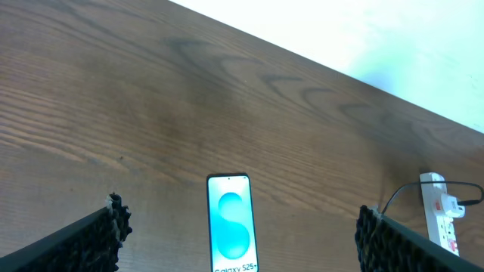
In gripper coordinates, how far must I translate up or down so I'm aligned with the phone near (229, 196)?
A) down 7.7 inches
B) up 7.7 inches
A
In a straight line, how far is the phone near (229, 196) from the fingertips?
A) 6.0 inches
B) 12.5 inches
B
